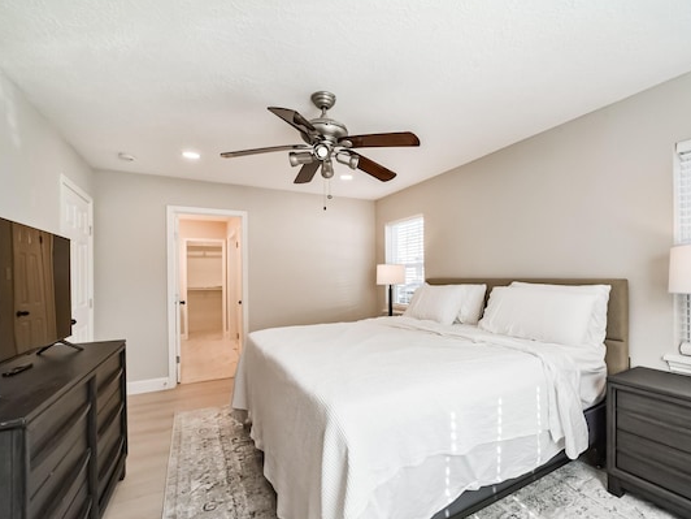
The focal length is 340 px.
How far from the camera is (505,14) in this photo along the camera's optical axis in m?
1.56

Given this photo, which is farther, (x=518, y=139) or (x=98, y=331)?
(x=98, y=331)

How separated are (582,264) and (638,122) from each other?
3.45 ft

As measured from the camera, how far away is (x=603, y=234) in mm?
2413

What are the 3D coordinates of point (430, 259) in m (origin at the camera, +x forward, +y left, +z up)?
(4.25, -1.11, -0.01)

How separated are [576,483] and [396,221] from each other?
362 cm

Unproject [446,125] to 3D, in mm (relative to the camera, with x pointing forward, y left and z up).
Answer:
(2751, -842, 1101)

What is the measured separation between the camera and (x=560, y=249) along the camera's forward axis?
272cm

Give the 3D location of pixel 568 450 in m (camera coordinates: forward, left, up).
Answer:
(1.83, -1.29, -1.10)

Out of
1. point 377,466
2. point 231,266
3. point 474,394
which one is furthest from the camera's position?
point 231,266

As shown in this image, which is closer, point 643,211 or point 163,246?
point 643,211

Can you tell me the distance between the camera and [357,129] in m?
2.84

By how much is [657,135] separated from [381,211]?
3523mm

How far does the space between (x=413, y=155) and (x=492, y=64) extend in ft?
4.96

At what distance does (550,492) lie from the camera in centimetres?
190

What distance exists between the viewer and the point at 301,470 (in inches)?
58.0

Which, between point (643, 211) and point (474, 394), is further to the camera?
point (643, 211)

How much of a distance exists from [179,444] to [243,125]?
257cm

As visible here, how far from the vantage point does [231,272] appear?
613 cm

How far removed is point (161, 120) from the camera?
2.76 m

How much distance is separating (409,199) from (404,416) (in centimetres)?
363

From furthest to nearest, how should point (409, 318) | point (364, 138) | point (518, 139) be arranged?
point (409, 318)
point (518, 139)
point (364, 138)

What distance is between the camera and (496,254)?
3.32 meters
